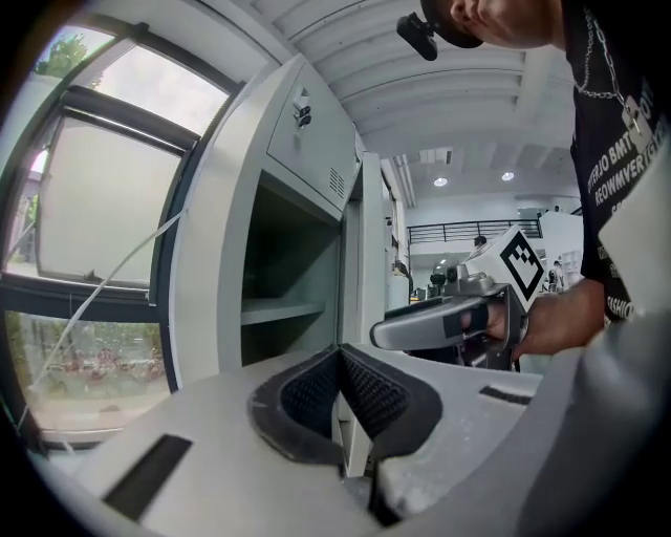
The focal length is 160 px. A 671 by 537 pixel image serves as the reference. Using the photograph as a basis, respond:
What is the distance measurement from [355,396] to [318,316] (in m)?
0.349

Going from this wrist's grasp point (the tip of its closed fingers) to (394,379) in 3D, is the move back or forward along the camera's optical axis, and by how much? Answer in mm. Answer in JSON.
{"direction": "back", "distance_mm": 50}

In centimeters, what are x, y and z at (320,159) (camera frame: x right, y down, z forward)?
(-3.7, -23.8, 30.9)

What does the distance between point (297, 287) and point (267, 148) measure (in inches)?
14.58

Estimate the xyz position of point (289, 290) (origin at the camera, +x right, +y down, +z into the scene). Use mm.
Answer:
(-149, 70, 487)

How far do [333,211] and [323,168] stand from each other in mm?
101

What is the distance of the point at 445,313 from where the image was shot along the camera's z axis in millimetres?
125

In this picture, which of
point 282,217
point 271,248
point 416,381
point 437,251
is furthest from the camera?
point 437,251

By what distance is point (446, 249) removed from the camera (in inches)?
199.14

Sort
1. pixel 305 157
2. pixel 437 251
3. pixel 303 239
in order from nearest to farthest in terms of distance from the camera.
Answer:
pixel 305 157
pixel 303 239
pixel 437 251

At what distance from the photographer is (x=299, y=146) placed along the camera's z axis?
0.249 m

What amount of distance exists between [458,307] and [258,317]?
0.852 feet

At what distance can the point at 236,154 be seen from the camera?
7.13 inches

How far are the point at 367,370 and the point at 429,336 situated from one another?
0.287 ft

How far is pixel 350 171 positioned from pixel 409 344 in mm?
485

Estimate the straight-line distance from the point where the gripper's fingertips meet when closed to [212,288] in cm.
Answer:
16.0

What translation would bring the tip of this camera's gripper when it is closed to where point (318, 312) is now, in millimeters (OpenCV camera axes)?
(-56, 61, 290)

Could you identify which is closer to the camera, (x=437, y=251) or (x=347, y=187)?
(x=347, y=187)

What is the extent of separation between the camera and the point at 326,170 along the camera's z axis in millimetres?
331

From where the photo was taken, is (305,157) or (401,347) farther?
(305,157)

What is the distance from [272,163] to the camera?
203 mm

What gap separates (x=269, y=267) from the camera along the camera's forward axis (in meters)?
0.542

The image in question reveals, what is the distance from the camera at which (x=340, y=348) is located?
99 millimetres

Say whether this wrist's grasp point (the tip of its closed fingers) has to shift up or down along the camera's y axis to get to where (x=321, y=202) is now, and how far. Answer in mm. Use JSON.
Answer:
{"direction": "up", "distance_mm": 188}

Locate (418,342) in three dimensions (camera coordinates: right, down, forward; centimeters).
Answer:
(7.6, 6.9, 12.9)

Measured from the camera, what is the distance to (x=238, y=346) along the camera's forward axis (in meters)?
0.163

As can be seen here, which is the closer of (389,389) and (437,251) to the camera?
(389,389)
